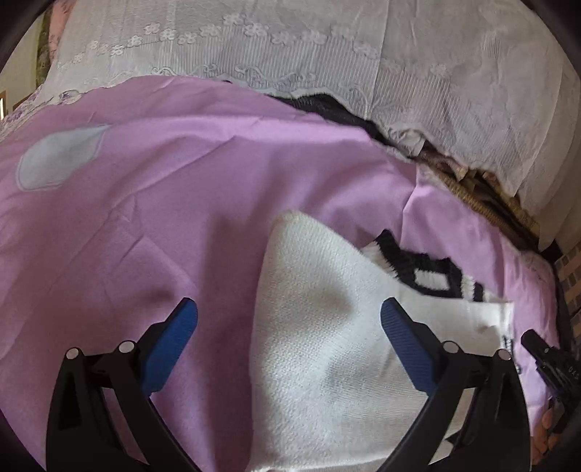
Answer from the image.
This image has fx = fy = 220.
How far into the scene is the spot at [166, 209], counting from the camera? Answer in a sentence. Along the camera's viewing axis, the spot at [166, 209] is 151 millimetres out.
From the camera's point of view, is the spot at [354, 422] or the spot at [476, 292] farther away? Answer in a sentence. Checking the spot at [476, 292] against the spot at [354, 422], the farther from the camera turns out to be the spot at [476, 292].
Can you tell how much farther the camera is from the spot at [321, 95] than from the spot at [131, 275]? Answer in a sentence. With the spot at [131, 275] set to zero depth, the spot at [321, 95] sits at 309 millimetres.
